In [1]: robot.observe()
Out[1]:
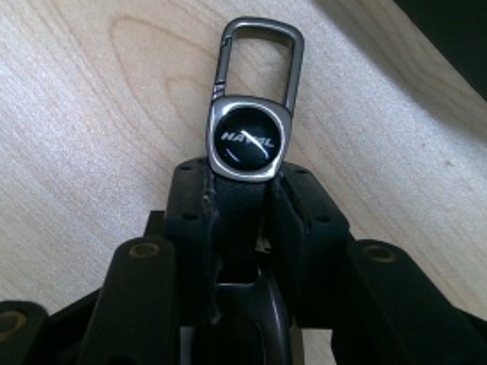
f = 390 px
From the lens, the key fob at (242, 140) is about eight centimetres away.
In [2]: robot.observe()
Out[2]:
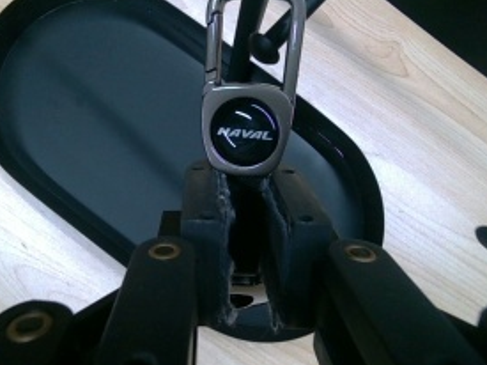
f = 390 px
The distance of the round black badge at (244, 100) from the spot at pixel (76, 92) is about twenty-three centimetres.
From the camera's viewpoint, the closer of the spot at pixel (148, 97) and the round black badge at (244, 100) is the round black badge at (244, 100).
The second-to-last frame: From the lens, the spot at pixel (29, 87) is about ten centimetres away.
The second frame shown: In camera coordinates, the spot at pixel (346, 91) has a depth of twenty-nine centimetres.
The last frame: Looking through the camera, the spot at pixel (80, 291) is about twenty-six centimetres away.
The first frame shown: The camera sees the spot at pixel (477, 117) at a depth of eleven centimetres.
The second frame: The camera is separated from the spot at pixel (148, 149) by twenty-seven centimetres.
